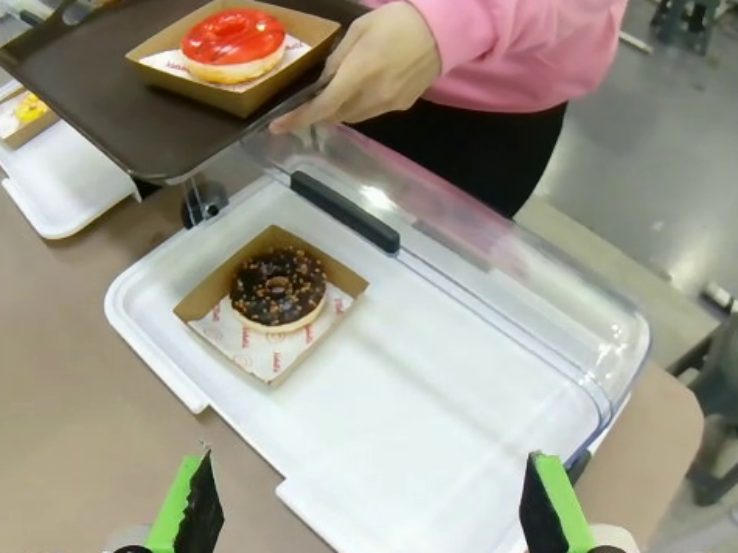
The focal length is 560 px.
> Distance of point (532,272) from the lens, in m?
about 0.542 meters
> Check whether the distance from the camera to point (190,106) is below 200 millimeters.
nope
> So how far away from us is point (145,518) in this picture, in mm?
about 421 millimeters
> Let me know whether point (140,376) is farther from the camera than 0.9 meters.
nope
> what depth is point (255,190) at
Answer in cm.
about 62.6 centimeters
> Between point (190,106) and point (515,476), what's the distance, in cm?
about 41.5 centimeters
